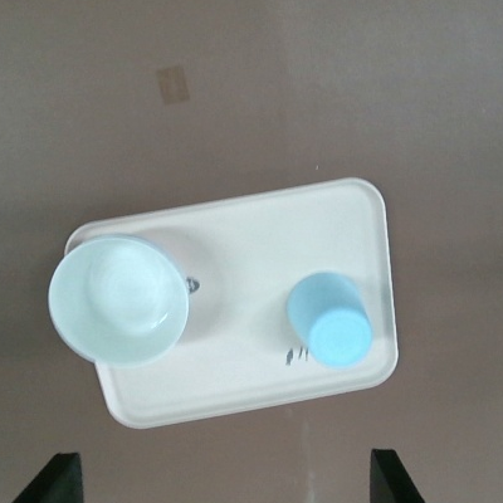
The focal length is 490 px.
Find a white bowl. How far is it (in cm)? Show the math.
Location: (117, 289)
Opposite edges: (49, 301), (187, 301)
Size in pixels = 187 - 49 = 138 px
Physical size ≈ 11.8 cm
Distance from the camera = focal length · physical size / size in pixels = 490 · 11.8 / 138 = 41.9 cm
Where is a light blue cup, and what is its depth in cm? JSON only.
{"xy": [326, 313], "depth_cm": 41.1}
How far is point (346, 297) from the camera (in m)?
0.44
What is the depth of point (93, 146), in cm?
44.0
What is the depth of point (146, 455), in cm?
53.4
